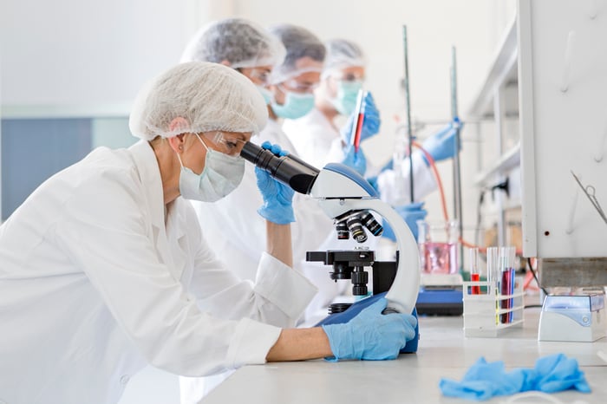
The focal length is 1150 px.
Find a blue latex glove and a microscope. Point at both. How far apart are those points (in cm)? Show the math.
Blue latex glove: pixel (517, 378), depth ≈ 140.7 cm
Microscope: pixel (351, 220), depth ≈ 169.4 cm
Difference in the image plane ≈ 26.8 cm
Depth difference = 169.4 - 140.7 = 28.7 cm
Total distance = √(difference in the image plane² + depth difference²) = √(26.8² + 28.7²) = 39.3 cm
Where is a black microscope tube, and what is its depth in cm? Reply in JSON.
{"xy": [282, 167], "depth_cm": 173.7}
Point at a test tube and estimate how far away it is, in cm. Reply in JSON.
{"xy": [506, 280], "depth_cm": 195.3}
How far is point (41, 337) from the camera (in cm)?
178.4
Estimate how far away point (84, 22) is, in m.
3.84
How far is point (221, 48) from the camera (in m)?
2.47
